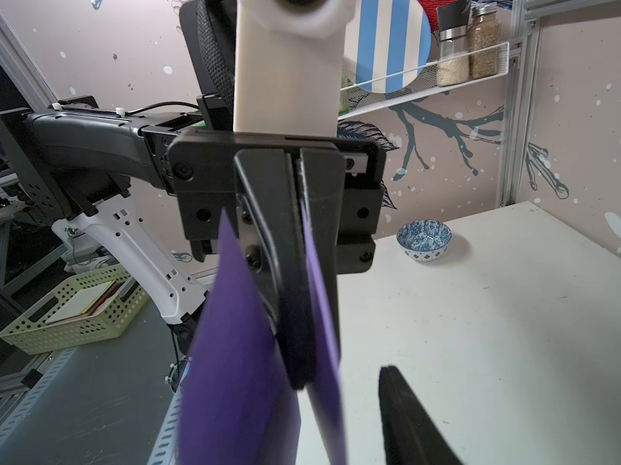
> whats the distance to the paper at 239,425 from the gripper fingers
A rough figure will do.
Approx. 5 cm.
